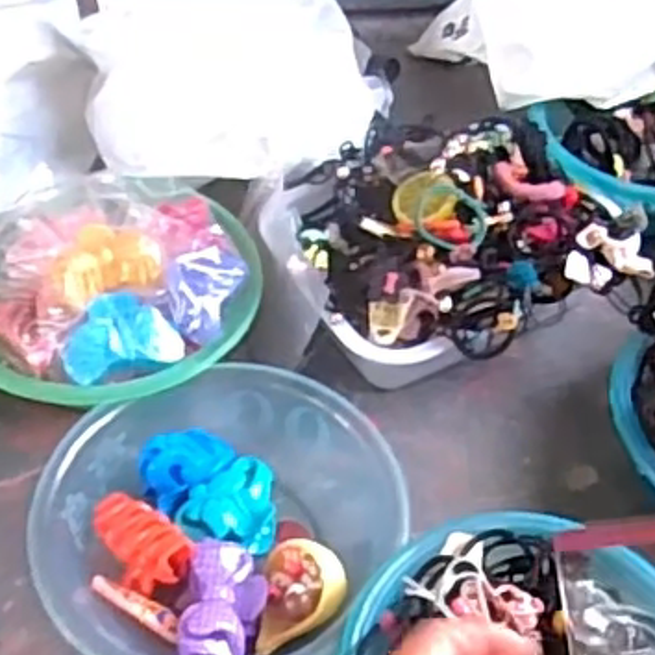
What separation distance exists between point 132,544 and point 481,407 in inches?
11.88

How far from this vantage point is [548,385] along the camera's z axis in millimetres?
882

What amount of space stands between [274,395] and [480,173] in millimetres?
243

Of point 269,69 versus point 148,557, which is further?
point 269,69

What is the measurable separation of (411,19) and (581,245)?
21.34 inches

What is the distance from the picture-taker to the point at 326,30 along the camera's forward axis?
1067 mm

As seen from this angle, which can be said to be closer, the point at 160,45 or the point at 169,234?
the point at 169,234

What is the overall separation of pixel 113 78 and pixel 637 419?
558mm

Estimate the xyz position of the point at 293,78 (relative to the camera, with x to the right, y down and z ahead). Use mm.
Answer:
(-33, -244, 1017)

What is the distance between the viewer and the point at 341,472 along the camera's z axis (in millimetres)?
773

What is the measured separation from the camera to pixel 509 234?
0.811m

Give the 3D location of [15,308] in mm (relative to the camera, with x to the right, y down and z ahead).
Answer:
(-231, -15, 785)

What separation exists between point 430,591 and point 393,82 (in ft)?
2.012

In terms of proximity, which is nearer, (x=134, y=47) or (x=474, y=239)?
(x=474, y=239)

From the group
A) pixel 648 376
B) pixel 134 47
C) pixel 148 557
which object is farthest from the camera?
pixel 134 47

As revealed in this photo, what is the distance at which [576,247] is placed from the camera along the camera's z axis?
815 millimetres

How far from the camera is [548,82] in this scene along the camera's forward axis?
1005 millimetres

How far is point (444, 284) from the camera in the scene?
78.5cm

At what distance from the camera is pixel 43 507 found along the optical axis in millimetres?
689

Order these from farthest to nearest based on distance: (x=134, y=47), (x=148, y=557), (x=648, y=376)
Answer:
(x=134, y=47)
(x=648, y=376)
(x=148, y=557)

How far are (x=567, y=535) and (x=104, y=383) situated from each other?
1.115ft

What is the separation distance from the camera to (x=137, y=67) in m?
0.961

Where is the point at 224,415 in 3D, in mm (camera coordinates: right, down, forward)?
(-78, 66, 799)
